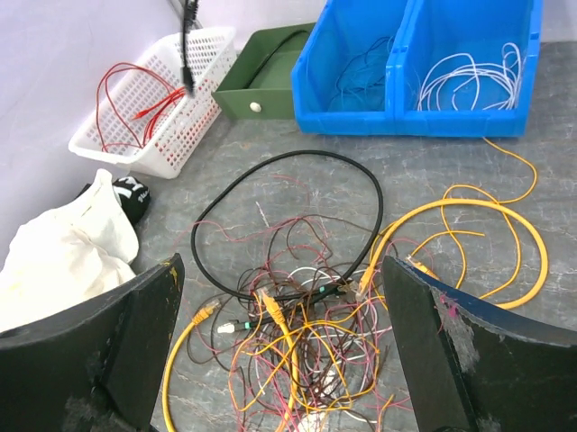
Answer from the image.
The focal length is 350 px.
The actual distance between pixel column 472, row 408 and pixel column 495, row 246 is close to 366 mm.
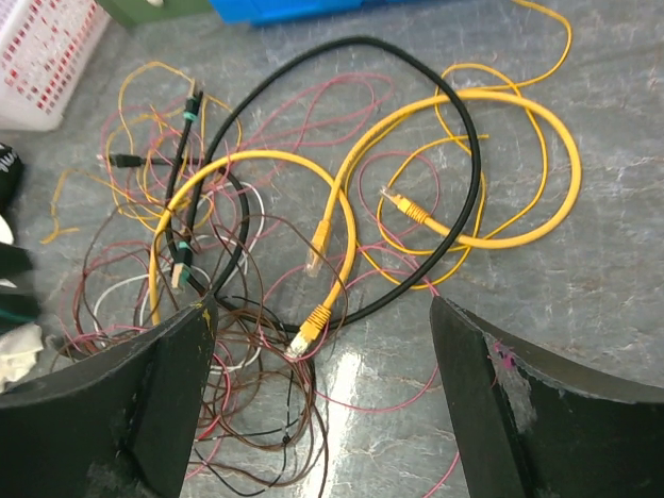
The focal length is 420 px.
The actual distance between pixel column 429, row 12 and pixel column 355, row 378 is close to 322 mm.
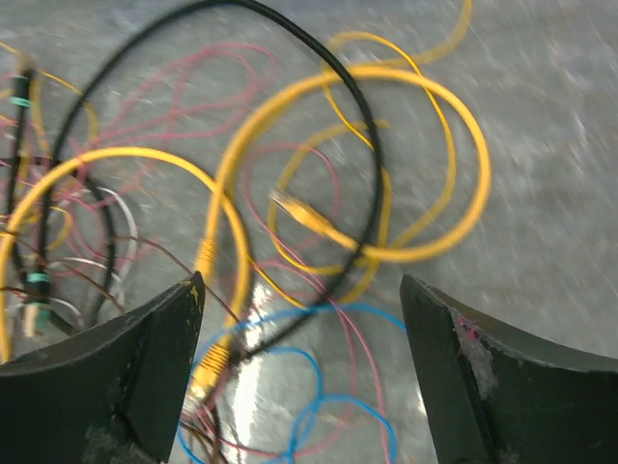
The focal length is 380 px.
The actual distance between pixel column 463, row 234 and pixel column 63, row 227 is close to 280 mm.
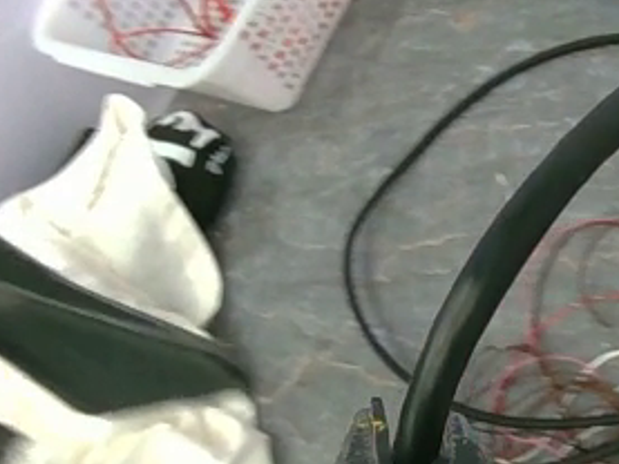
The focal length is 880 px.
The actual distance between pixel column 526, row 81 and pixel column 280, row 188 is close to 200 mm.
